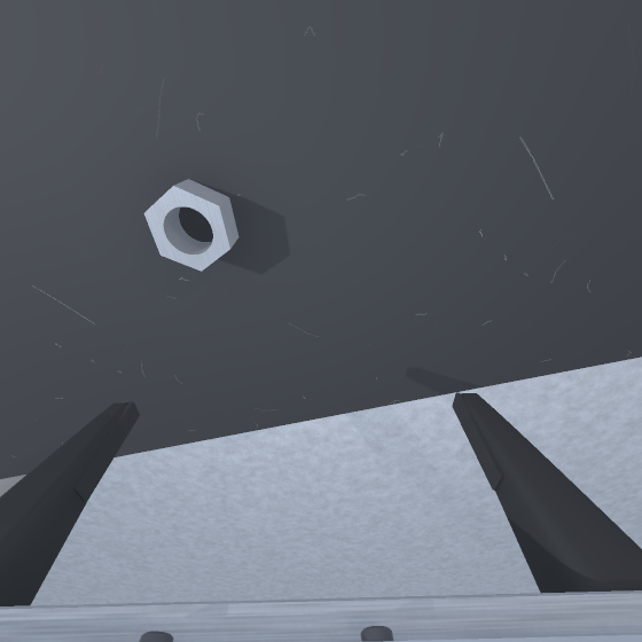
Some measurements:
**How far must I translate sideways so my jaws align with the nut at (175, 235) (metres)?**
0.057 to the left

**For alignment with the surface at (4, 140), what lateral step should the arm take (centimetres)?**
12.3 to the left

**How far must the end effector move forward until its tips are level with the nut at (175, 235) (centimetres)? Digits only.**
6.8

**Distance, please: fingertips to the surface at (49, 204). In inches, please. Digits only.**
5.8

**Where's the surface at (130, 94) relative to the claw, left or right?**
left

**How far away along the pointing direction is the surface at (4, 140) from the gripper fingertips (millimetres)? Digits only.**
77

